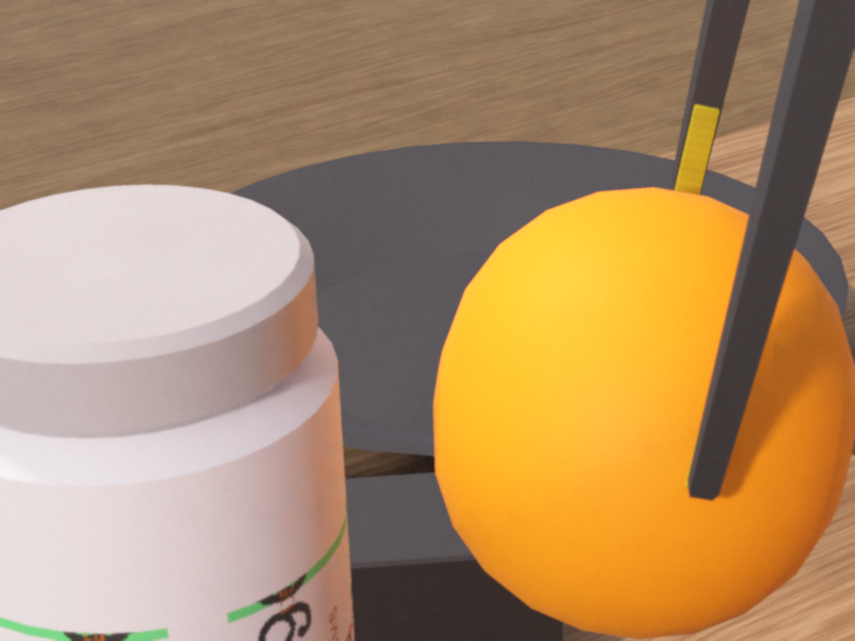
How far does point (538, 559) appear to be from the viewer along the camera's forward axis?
0.351 meters

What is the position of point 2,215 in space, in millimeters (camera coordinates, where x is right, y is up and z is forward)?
(-66, 16, 347)

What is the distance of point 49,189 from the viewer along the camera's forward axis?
3.045 meters

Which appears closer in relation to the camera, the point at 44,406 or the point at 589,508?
the point at 44,406

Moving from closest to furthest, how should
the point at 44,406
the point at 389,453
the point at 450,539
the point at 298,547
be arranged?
the point at 44,406
the point at 298,547
the point at 450,539
the point at 389,453

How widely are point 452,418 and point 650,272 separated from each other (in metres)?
0.041

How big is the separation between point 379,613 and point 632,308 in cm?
14.2

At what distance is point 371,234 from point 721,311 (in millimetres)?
321

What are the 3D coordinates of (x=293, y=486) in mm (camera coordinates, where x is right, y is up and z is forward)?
(-20, -24, 326)

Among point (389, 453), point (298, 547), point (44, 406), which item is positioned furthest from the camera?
point (389, 453)

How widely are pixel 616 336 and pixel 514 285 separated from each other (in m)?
0.022

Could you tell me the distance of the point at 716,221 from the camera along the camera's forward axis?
357mm

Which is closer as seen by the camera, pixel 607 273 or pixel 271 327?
pixel 271 327

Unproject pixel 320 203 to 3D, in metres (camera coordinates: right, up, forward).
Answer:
(-0.032, 0.035, 0.661)

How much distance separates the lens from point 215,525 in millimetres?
318

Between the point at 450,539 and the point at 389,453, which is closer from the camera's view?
the point at 450,539

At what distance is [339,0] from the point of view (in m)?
3.738

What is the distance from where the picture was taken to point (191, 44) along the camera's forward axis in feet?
11.692

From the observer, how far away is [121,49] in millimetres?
3554

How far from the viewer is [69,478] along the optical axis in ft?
1.022

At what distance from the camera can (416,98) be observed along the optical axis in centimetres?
331.1

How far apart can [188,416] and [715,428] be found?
78 mm

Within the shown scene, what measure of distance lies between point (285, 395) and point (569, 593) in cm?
6.1
